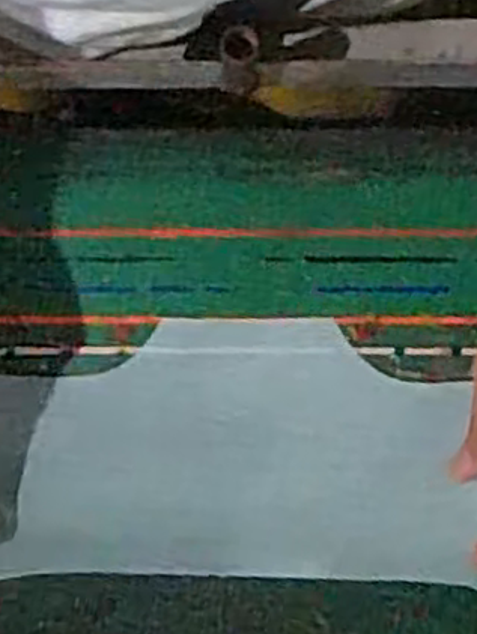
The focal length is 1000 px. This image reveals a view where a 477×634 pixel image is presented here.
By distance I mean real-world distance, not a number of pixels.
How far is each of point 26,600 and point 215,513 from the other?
0.108 metres

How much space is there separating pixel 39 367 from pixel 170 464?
0.085m

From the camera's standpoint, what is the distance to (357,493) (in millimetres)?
525

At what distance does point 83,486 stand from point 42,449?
0.028 metres

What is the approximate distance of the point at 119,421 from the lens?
0.538 m

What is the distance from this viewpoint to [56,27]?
0.524m

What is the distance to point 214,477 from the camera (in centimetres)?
53.8

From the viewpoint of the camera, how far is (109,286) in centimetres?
55.1

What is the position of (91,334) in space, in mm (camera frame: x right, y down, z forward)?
(-78, 8, 544)

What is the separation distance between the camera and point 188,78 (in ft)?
1.794

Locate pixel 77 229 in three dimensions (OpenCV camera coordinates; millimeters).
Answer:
(-89, -49, 559)

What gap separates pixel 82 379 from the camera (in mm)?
537

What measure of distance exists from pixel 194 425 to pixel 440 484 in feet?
0.427

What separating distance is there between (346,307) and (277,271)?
43mm

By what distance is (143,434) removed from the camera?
53.9 centimetres

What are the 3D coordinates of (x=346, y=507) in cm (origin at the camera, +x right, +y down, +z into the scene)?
(5.6, 9.6, 52.5)

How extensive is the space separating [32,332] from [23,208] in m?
0.071

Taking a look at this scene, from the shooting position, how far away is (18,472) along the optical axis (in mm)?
528
